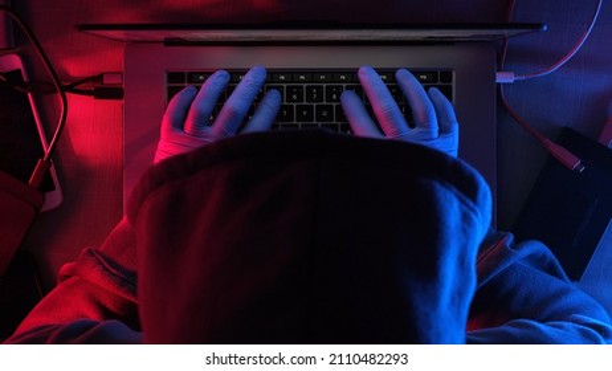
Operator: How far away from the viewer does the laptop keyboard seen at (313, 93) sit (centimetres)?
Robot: 78.1 cm
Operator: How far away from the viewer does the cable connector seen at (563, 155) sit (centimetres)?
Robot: 79.6 cm
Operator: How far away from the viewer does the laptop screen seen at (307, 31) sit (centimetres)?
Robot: 75.7 cm
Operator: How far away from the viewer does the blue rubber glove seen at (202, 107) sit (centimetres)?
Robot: 77.8 cm
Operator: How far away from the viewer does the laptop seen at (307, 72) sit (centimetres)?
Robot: 78.1 cm
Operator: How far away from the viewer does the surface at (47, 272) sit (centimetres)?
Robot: 82.5 cm
